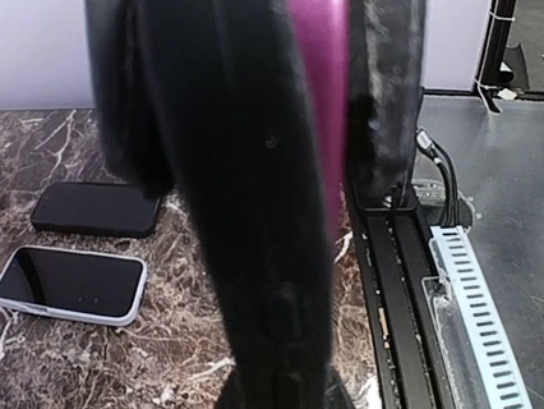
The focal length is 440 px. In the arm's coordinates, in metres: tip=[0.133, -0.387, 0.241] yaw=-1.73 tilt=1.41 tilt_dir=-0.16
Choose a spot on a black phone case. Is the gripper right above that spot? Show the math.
Black phone case: pixel (97, 210)
Spot straight below the gripper: (285, 384)
Offset right in the image ≈ -0.199 m
Offset up in the image ≈ 0.300 m
Image right, in the arm's axes = (cos(yaw), sin(yaw)) = (cos(-1.73), sin(-1.73)) = (-0.159, -0.987)
Image up, in the arm's axes = (-sin(yaw), cos(yaw)) = (0.987, -0.159)
Move = offset right × image right + offset up × image up = -0.199 × (-0.159, -0.987) + 0.300 × (0.987, -0.159) = (0.328, 0.149) m
Target = tip + move = (0.133, -0.387) + (0.328, 0.149) = (0.461, -0.238) m
Length of the move = √(0.328² + 0.149²) = 0.360 m
Lined up (within 0.02 m)? 0.360 ≥ 0.02, so no
